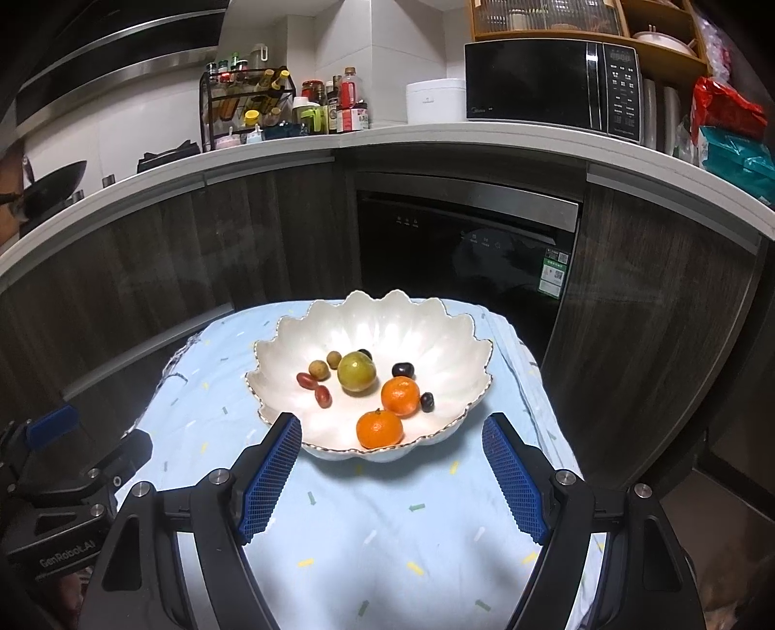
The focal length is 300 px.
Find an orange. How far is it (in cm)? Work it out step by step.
Position in the image: (378, 429)
Edges: (356, 433), (402, 423)
Size in the image = sqrt((402 - 356)^2 + (433 - 423)^2) = 47 px
Physical size ≈ 4.6 cm
Distance = focal length * physical size / size in the image = 300 * 4.6 / 47 = 29.4 cm
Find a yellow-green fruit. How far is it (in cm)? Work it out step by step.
Position in the image: (356, 372)
Edges: (346, 355), (366, 389)
Size in the image = sqrt((366 - 346)^2 + (389 - 355)^2) = 39 px
Physical size ≈ 4.6 cm
Distance = focal length * physical size / size in the image = 300 * 4.6 / 39 = 35.4 cm
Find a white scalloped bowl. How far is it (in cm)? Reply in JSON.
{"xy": [396, 329], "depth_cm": 44.1}
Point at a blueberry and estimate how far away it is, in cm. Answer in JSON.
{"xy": [426, 401], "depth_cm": 32.6}
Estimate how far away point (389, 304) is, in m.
0.449
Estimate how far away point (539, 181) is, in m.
0.403
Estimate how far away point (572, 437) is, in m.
0.546
